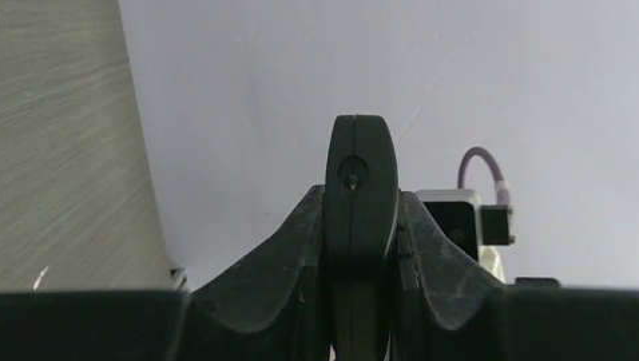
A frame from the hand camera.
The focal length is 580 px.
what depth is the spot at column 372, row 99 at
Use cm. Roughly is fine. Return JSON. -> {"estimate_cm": 75}
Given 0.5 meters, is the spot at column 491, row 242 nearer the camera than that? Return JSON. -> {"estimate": true}
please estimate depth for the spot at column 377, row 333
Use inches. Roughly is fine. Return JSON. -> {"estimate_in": 4}
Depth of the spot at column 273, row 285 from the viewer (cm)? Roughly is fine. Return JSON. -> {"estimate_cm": 9}
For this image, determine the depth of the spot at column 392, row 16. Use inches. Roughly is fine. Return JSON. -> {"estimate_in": 28}
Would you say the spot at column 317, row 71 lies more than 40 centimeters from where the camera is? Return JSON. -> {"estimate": true}
